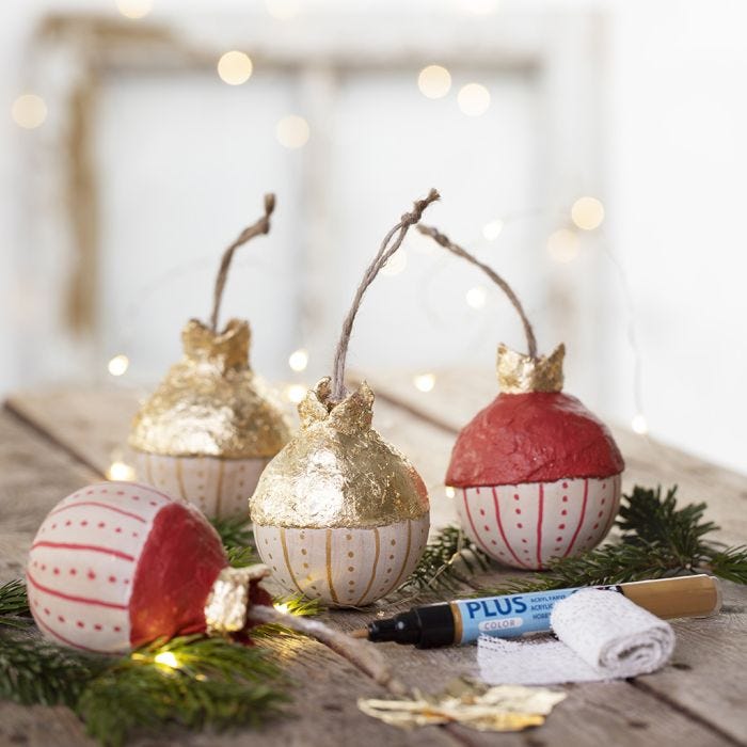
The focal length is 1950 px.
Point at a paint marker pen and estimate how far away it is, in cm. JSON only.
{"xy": [536, 613], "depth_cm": 72.6}
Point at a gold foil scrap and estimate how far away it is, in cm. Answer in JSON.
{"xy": [469, 708], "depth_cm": 65.2}
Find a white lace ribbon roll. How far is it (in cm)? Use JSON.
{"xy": [582, 645], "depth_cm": 69.1}
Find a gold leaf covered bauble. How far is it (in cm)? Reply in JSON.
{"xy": [339, 505], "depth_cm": 75.2}
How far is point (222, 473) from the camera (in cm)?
89.0
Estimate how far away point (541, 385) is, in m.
0.84
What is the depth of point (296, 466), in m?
0.76
